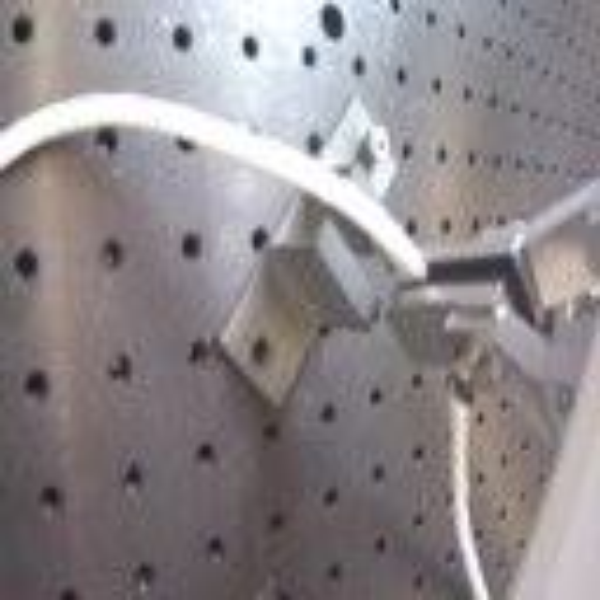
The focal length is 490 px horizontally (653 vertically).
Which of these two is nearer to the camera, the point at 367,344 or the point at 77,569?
the point at 77,569

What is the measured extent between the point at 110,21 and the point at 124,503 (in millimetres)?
110

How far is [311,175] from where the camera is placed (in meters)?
0.126

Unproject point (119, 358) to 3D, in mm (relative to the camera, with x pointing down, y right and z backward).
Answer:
(13, -57, -144)

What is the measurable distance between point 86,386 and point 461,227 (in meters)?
0.179

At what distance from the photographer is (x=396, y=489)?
0.209 metres

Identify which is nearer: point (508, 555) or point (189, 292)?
point (189, 292)

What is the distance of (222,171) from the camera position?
0.156m

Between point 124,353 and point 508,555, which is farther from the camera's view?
point 508,555

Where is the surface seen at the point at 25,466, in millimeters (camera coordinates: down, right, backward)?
(34, -78, -120)

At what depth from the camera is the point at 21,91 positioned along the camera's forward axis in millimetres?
117

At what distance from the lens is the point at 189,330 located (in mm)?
151

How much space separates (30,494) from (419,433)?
0.530 feet

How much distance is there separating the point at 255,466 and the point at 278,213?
6.6cm

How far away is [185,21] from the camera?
14.6 centimetres

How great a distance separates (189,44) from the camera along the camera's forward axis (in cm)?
14.9

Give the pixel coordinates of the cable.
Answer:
[142,110]

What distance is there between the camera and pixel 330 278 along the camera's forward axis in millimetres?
149
